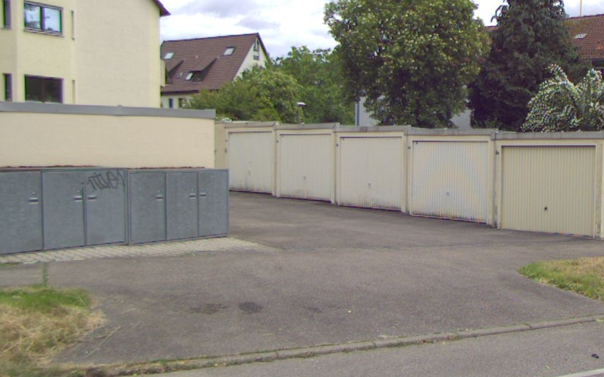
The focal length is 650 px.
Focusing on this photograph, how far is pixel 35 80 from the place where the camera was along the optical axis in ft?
98.6

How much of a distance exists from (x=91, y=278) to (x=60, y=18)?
861 inches

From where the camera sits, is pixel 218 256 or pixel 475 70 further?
pixel 475 70

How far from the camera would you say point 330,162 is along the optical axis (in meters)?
21.0

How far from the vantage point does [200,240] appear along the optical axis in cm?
1196

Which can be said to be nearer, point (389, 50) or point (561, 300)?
point (561, 300)

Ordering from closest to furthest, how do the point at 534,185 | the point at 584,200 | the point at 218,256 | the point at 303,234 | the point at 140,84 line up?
the point at 218,256 → the point at 303,234 → the point at 584,200 → the point at 534,185 → the point at 140,84

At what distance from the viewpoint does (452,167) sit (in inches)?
687

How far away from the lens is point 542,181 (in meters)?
15.5

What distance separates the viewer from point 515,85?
2561 centimetres

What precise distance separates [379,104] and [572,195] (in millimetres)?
11901

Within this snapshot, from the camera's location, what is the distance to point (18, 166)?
414 inches

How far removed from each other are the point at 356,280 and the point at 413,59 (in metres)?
16.7

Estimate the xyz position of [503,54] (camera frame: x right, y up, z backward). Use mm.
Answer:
(8605, 5530, -26574)

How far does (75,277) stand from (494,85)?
21010 mm

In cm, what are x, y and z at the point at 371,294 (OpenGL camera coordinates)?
(90, -130, -820)

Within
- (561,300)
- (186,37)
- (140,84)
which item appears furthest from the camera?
(186,37)

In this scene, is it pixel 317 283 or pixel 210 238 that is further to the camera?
pixel 210 238

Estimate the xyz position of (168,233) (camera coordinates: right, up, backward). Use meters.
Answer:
(-2.32, -0.78, -12.22)

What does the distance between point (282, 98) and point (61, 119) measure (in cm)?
3681

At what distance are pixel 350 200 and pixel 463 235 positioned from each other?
7127 millimetres

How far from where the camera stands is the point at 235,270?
9.33 meters

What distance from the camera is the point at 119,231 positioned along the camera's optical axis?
1160 cm
